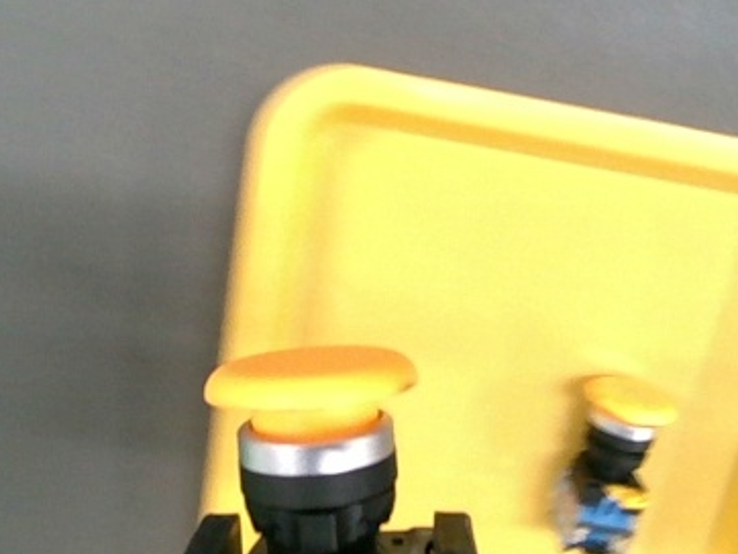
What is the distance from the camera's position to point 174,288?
1.182ft

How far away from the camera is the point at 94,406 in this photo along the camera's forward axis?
14.83 inches

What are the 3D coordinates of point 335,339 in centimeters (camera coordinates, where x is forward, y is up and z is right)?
(36.1, -2.9, -1.5)

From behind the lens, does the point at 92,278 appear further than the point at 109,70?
Yes

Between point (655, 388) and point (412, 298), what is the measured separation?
12.0cm

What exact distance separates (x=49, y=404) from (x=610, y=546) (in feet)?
0.88

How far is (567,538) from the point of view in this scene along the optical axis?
354 mm

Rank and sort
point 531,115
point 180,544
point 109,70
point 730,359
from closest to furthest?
point 531,115 → point 109,70 → point 730,359 → point 180,544

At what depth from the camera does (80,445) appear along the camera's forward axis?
38.2cm

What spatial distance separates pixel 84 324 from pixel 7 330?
3.8 centimetres

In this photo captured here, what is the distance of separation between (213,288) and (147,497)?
4.53 inches

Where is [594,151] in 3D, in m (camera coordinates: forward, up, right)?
(0.321, 0.051, 0.091)

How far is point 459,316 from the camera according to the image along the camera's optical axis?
35.8 centimetres

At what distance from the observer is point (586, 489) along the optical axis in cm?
34.4

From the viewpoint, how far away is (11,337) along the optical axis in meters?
0.37

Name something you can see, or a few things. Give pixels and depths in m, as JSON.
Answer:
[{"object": "yellow-capped button", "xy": [310, 412], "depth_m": 0.137}, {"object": "yellow tray", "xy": [529, 247], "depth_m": 0.349}]

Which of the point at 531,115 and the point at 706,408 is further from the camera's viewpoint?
the point at 706,408

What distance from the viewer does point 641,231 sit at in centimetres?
34.6
